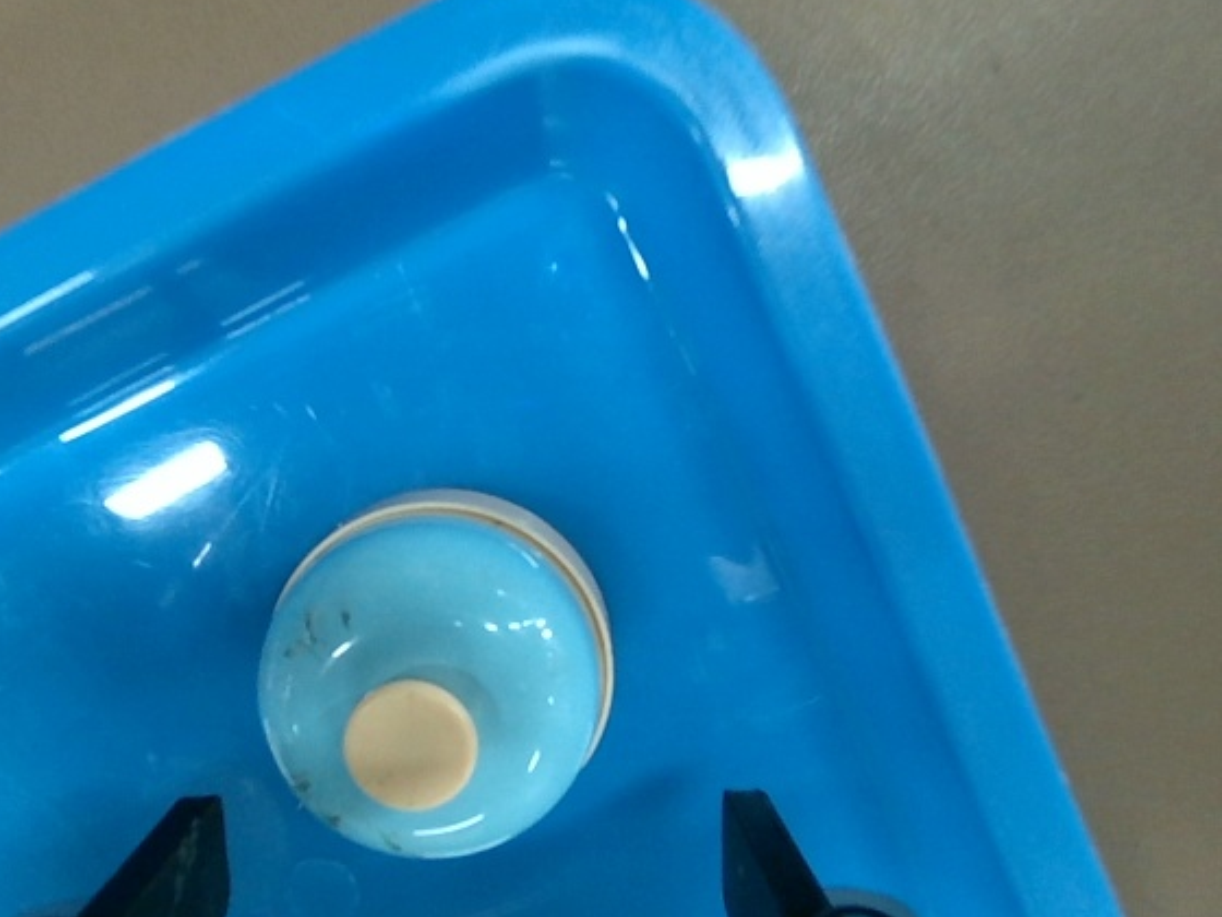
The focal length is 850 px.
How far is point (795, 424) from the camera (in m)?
0.132
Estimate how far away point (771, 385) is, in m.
0.135
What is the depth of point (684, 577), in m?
0.162
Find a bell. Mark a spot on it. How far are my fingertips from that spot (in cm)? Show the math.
Where the fingertips would meet: at (473, 808), depth ≈ 16.4 cm
Bell: at (433, 686), depth ≈ 12.8 cm
Ahead = object depth - fingertip depth = 12.8 - 16.4 = -3.6 cm
Right of the fingertips ≈ -0.4 cm
Down from the fingertips ≈ -3.2 cm
Straight-line distance = sqrt(ahead^2 + right^2 + down^2) = sqrt((-3.6)^2 + (-0.4)^2 + (-3.2)^2) = 4.8 cm
